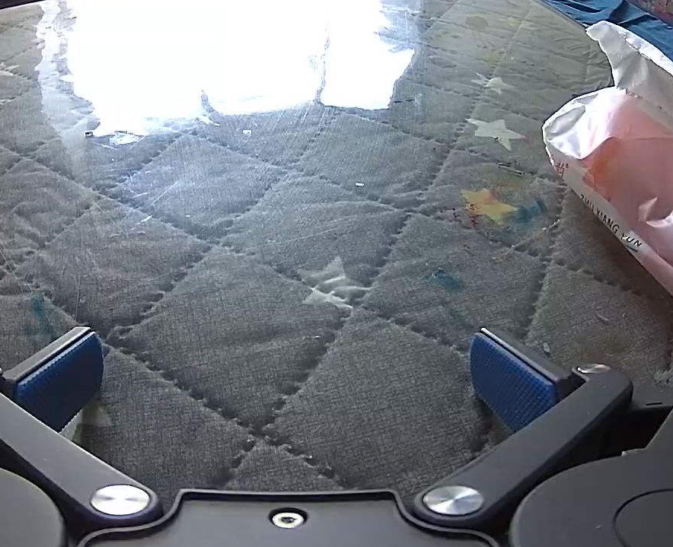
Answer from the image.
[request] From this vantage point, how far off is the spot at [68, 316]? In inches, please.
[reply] 6.4 inches
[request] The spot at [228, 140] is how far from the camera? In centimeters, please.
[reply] 23.8 centimeters
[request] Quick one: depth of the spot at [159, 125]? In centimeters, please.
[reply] 24.3 centimeters
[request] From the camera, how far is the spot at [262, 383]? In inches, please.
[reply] 6.0 inches
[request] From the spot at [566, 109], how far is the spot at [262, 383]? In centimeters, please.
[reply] 17.0 centimeters
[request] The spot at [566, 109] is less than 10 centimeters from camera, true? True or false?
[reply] False
